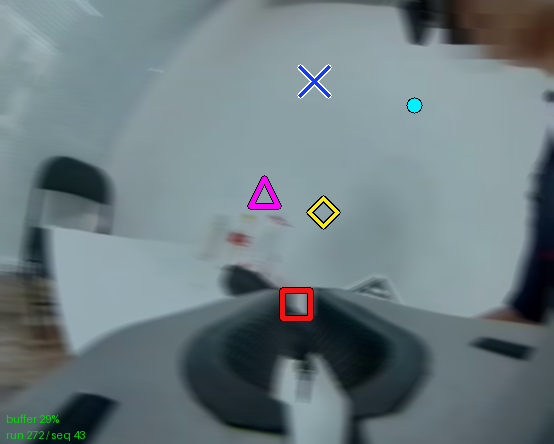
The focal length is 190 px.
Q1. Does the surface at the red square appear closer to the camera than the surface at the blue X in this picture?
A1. Yes.

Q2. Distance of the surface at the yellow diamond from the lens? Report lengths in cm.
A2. 66.3 cm.

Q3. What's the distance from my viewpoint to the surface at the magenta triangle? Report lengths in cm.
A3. 76.7 cm.

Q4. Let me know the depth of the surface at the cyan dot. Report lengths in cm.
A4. 56.4 cm.

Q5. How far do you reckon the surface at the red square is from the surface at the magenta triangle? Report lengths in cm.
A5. 45.4 cm.

